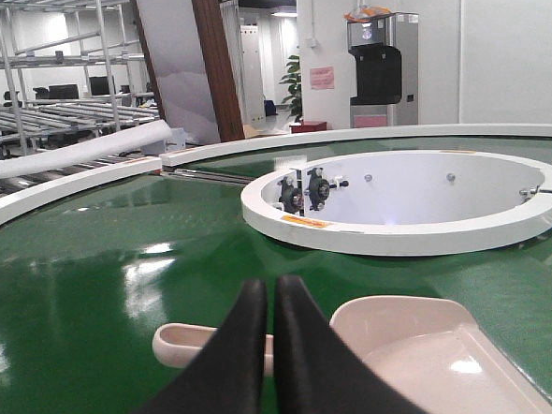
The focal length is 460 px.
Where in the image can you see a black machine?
(379, 66)

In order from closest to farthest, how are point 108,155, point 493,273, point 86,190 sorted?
point 493,273, point 86,190, point 108,155

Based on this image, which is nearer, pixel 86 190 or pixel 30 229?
pixel 30 229

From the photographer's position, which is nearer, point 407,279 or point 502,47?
point 407,279

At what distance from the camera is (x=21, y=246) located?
797mm

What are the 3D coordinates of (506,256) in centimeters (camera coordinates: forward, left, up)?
(61.3, -30.0, -6.4)

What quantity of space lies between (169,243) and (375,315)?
42.8cm

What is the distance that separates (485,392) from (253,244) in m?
0.414

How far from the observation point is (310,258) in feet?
2.151

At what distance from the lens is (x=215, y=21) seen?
6.259 feet

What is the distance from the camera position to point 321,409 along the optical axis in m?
0.069

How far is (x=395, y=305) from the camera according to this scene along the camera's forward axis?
436mm

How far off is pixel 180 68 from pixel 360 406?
2161 millimetres

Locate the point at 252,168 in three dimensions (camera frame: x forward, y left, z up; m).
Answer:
(1.360, 0.072, 0.115)

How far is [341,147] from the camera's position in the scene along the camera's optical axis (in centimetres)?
156.9

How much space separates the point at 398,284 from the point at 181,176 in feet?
2.819

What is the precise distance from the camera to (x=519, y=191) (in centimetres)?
94.6

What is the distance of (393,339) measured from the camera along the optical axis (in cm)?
43.3
